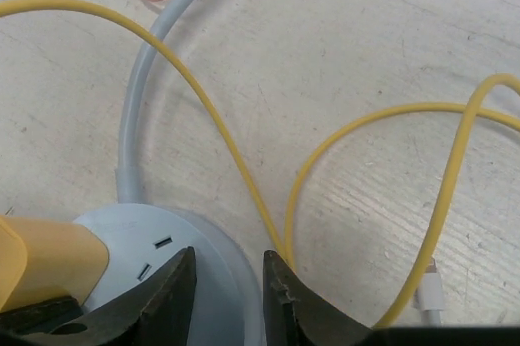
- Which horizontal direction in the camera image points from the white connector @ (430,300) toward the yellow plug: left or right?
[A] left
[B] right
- [A] left
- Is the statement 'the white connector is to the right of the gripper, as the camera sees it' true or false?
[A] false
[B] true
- [B] true
